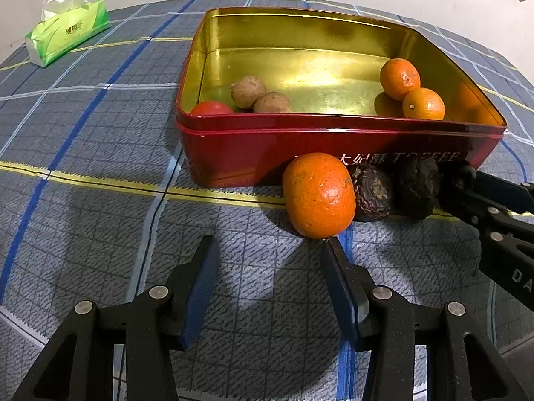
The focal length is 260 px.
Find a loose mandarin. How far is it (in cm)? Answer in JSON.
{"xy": [319, 195], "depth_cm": 10.9}
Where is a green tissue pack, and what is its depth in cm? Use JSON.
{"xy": [67, 32], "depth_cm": 25.8}
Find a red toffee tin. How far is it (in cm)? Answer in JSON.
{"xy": [335, 149], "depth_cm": 13.3}
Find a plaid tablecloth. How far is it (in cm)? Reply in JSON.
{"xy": [76, 226], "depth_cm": 12.5}
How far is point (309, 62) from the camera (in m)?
0.25
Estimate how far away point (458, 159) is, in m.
0.15
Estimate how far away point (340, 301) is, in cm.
8.1
